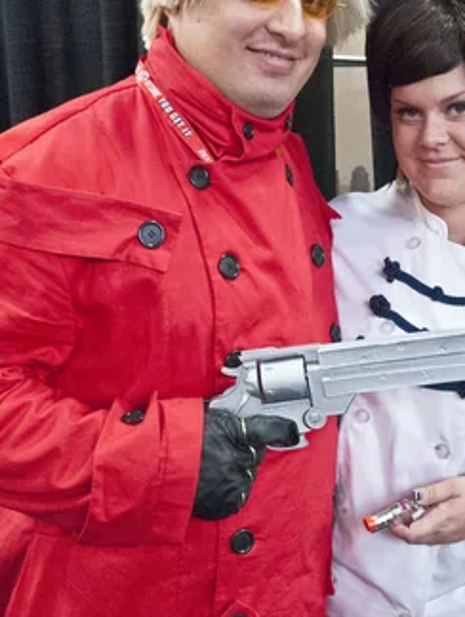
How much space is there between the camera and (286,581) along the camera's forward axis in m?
1.01

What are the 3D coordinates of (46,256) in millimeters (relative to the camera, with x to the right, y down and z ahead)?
(-203, -57, 861)

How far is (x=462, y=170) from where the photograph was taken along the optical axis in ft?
3.30

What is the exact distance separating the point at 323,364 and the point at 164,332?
18cm

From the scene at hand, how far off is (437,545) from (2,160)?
0.73m

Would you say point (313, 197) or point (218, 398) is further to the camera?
point (313, 197)

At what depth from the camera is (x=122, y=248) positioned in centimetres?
87

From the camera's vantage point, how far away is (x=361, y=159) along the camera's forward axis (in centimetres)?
156

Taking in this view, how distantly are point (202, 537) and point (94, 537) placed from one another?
6.4 inches

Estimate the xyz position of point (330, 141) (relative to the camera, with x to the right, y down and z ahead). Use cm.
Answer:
(18, -31, 147)

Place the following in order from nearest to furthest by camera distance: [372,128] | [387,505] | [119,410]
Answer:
[119,410] < [387,505] < [372,128]

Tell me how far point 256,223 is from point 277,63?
0.62ft

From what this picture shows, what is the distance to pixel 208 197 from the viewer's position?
0.94 metres

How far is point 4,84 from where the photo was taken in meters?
1.71

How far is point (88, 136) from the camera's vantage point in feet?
3.03

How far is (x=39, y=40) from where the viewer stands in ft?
5.18

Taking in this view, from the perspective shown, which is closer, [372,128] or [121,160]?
[121,160]

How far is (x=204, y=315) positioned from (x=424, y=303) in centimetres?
32

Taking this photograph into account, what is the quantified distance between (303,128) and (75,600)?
92 cm

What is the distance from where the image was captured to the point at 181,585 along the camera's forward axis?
38.1 inches

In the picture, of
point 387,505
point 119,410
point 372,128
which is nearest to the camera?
point 119,410

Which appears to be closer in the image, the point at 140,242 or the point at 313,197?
the point at 140,242

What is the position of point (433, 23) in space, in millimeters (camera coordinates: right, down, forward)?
(251, -355, 973)
